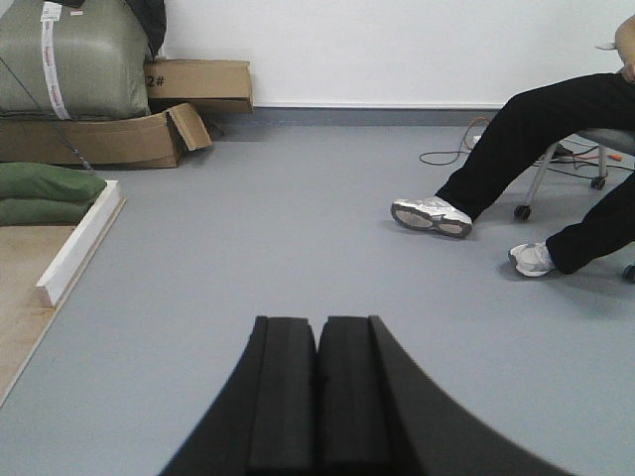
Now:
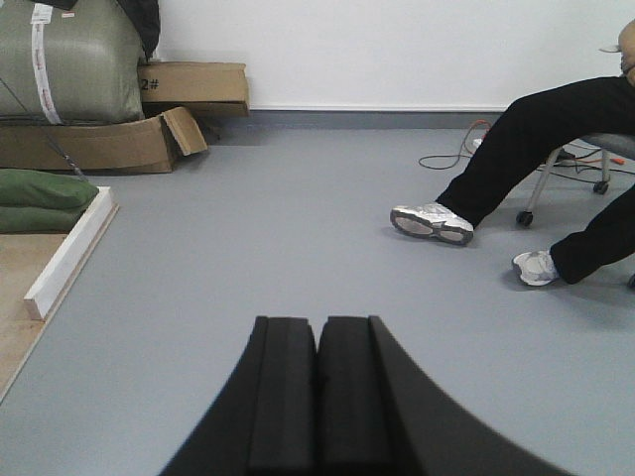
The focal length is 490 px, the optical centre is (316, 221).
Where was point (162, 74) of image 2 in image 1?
[167, 72]
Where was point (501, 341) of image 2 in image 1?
[497, 329]
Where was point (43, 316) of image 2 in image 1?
[54, 303]
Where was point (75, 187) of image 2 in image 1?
[84, 181]
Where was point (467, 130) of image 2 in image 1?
[467, 127]
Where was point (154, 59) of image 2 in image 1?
[160, 56]
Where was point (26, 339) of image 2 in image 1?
[38, 325]
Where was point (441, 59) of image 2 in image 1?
[441, 56]
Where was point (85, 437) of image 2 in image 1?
[96, 417]
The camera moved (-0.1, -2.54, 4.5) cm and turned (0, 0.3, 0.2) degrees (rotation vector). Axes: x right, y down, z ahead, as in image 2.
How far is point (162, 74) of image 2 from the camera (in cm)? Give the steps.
In image 1: (167, 72)
Lens distortion: small
Without the rotation = (167, 72) rotated by (0, -0.3, -0.2) degrees = (164, 72)
Parallax in x = 164 − 162 = 2 px, too small to triangulate
Estimated depth ≈ 230.8 cm
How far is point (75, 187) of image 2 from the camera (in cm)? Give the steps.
In image 1: (84, 181)
Lens distortion: small
Without the rotation = (84, 181) rotated by (0, -0.3, -0.2) degrees = (81, 182)
Parallax in x = 81 − 75 = 6 px, too small to triangulate
Estimated depth ≈ 174.8 cm
